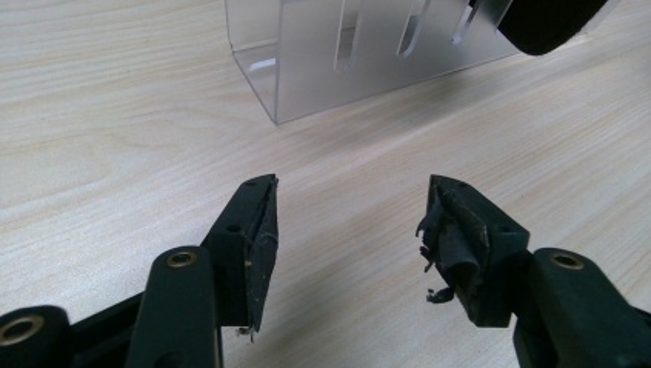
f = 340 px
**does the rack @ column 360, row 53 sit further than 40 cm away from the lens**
No.

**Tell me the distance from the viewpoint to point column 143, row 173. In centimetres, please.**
Approx. 15.3 cm.

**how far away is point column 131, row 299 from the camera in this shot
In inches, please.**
Approx. 2.6 in.

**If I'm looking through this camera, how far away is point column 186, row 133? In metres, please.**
Approx. 0.169 m.

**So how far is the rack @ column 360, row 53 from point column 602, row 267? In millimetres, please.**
Approx. 158 mm.

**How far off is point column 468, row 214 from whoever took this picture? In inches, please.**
Approx. 3.3 in.

